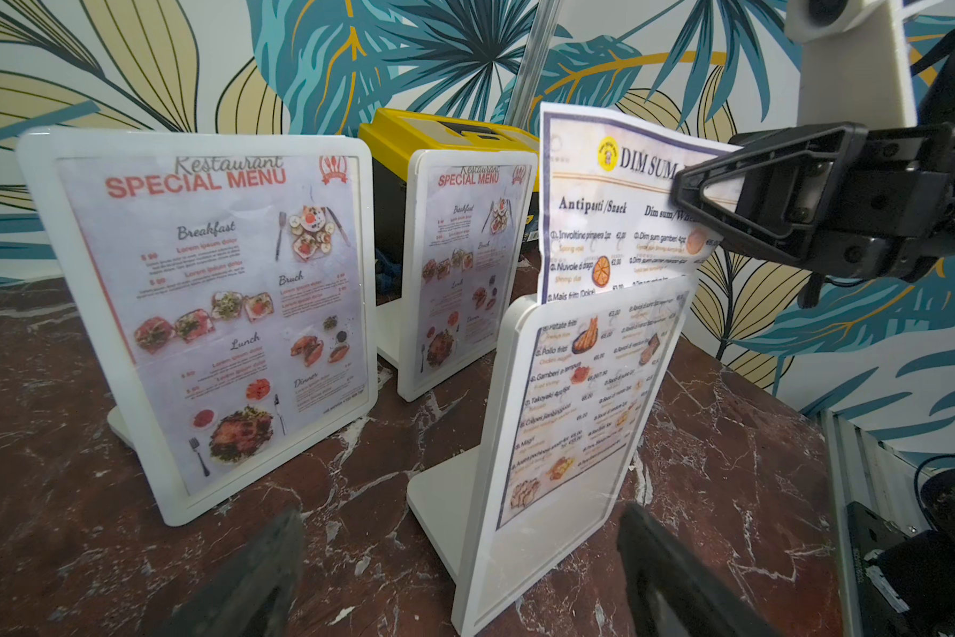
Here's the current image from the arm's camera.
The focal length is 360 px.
Query: Need the left-right offset of the white menu at (x=619, y=239) wrt the fingertips.
Result: Best guess: 7.6 cm to the right.
Query: I need the approach-axis distance from the fingertips to the white menu at (x=619, y=239).
Result: Looks like 10.6 cm.
